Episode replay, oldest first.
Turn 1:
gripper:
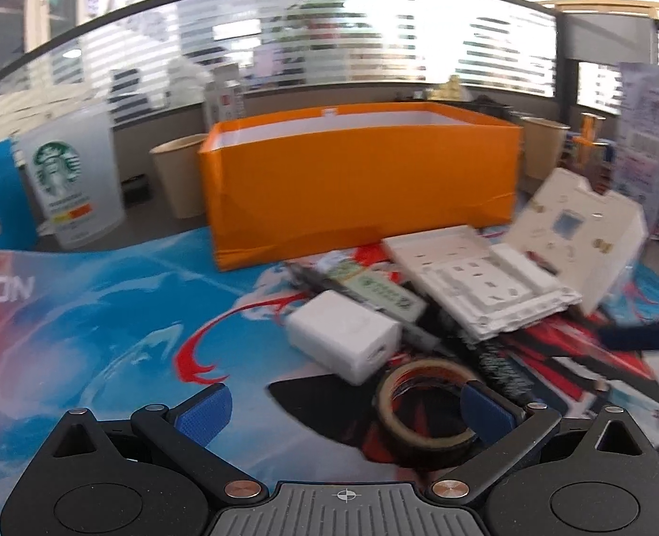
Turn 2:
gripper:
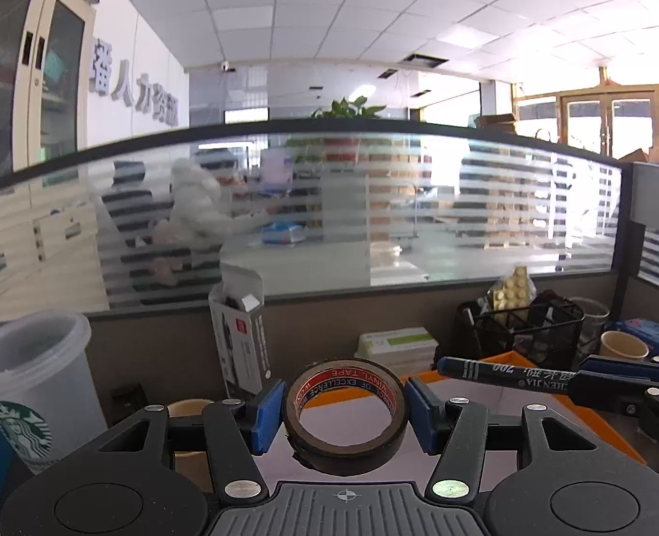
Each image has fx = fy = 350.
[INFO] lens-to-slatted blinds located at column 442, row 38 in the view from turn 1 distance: 528 mm.
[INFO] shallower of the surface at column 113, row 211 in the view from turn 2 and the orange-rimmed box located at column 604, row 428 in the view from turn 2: The orange-rimmed box located at column 604, row 428 in the view from turn 2.
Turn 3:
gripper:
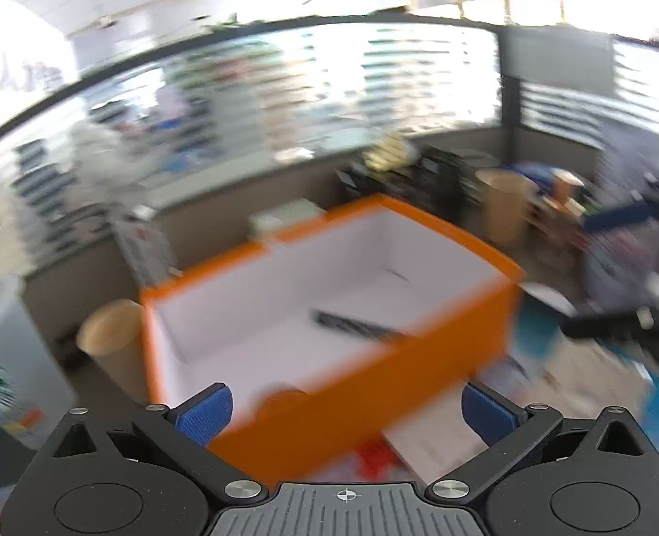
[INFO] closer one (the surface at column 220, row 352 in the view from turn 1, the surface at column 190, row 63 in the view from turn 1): The surface at column 220, row 352 in the view from turn 1.
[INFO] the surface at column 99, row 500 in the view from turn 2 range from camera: 44 mm.
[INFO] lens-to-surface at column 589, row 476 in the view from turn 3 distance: 48 mm.
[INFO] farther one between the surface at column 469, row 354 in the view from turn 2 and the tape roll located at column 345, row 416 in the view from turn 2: The surface at column 469, row 354 in the view from turn 2.
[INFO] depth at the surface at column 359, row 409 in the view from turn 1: 175 mm.
